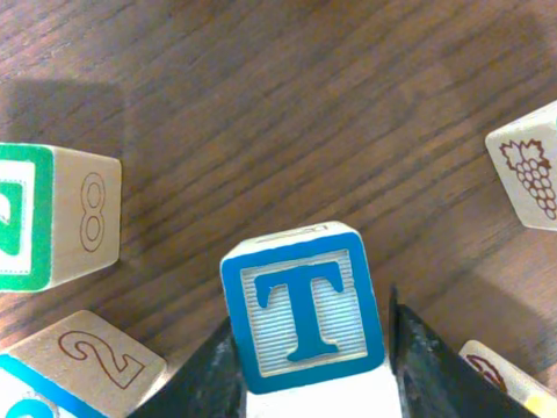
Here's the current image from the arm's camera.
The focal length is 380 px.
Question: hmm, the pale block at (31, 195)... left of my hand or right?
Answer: Left.

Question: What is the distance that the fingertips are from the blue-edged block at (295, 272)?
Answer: 29 mm.

